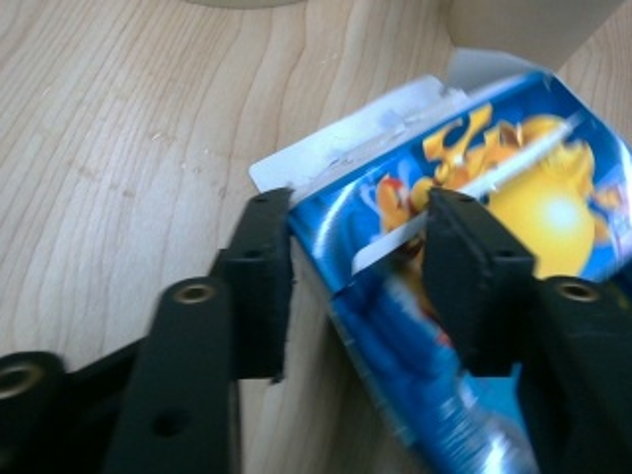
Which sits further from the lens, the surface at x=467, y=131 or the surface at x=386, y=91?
surface at x=386, y=91

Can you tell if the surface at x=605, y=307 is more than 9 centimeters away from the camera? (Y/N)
N

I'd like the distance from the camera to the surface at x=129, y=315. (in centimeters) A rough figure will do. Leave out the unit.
13

